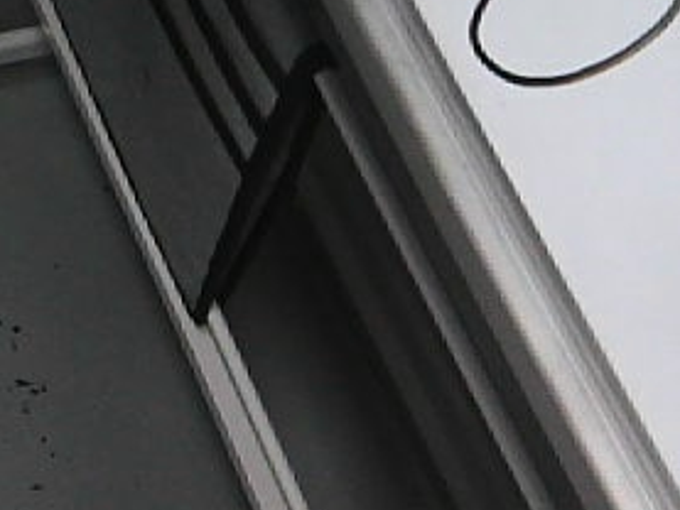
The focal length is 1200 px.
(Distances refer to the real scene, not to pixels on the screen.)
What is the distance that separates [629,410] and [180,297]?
0.459 metres

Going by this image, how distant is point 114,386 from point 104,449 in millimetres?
64

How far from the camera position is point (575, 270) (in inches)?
13.53

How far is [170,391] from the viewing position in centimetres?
116.5

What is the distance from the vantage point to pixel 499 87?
0.357m

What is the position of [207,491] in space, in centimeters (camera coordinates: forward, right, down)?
(113.2, -12.5, 22.4)

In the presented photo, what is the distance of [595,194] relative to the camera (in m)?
0.340

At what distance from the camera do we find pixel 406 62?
373mm

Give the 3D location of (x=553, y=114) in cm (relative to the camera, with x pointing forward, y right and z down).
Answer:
(34.7, 6.2, -4.1)

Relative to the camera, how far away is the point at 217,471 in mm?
1142

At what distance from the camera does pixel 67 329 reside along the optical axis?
1.166 meters

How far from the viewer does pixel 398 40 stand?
1.230 feet

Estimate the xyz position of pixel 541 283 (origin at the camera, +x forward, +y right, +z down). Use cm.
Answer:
(35.0, 5.9, 0.8)

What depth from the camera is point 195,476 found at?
1134mm
